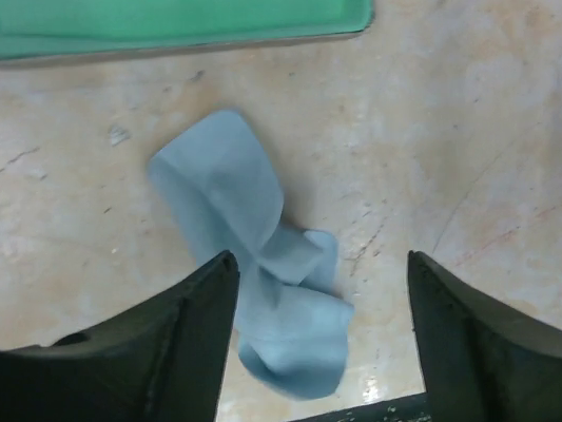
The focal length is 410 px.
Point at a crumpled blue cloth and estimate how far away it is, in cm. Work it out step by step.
Pixel: (262, 270)
Edge pixels: (199, 122), (334, 391)
Apparent size = sqrt((334 - 199)**2 + (391 - 122)**2) = 301 px
Physical size ~ 14.4 cm
Distance = focal length * physical size / apparent size = 410 * 14.4 / 301 = 19.6 cm
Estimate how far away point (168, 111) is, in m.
0.182
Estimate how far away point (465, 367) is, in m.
0.087
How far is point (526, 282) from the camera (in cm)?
24.7
